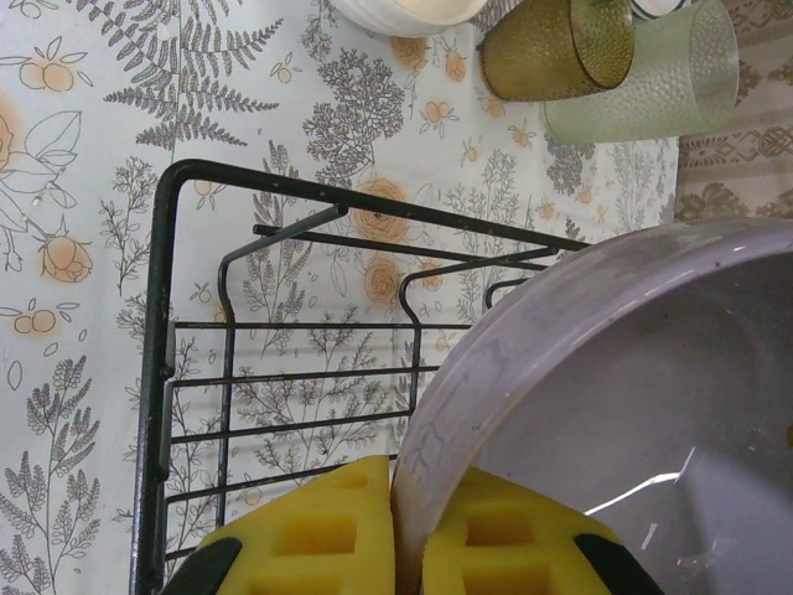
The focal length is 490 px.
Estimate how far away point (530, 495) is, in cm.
7.4
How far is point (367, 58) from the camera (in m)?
0.28
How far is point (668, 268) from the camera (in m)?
0.06
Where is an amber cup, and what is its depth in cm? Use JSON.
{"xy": [552, 50], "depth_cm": 27.9}
